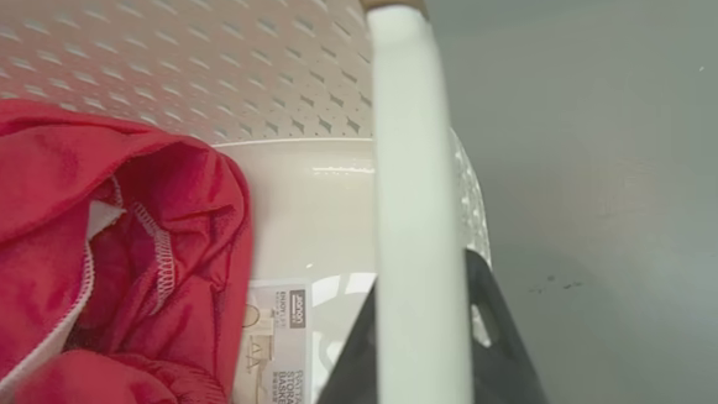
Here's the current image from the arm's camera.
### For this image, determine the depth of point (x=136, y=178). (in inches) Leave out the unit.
10.0

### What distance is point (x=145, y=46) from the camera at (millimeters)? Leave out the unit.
235

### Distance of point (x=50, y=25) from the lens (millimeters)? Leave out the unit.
231

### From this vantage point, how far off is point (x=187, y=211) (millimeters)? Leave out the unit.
256

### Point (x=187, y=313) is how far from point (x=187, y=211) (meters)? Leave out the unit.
0.040

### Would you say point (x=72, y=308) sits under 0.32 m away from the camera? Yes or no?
Yes.

